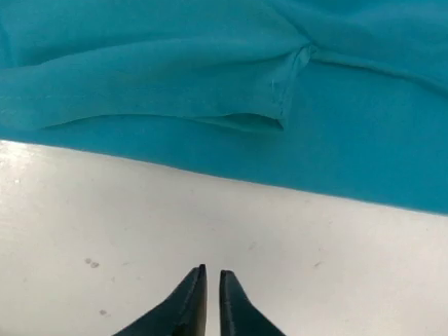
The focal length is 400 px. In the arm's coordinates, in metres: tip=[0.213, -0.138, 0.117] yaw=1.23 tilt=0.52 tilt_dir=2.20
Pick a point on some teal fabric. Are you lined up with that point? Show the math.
Teal fabric: at (402, 94)
Spot straight below the gripper: (165, 180)
Error right in the image ~ 0.154 m
Error up in the image ~ 0.046 m
Image right, in the arm's axes = (cos(yaw), sin(yaw)) = (cos(1.23), sin(1.23)) = (0.334, 0.942)
Image up, in the arm's axes = (-sin(yaw), cos(yaw)) = (-0.942, 0.334)
Move = error right * image right + error up * image up = 0.154 * (0.334, 0.942) + 0.046 * (-0.942, 0.334) = (0.008, 0.160) m
Goal = tip + move = (0.213, -0.138) + (0.008, 0.160) = (0.221, 0.022) m
Length of the move = sqrt(0.008**2 + 0.160**2) = 0.160 m
Lined up (within 0.02 m)? 0.160 >= 0.02, so no
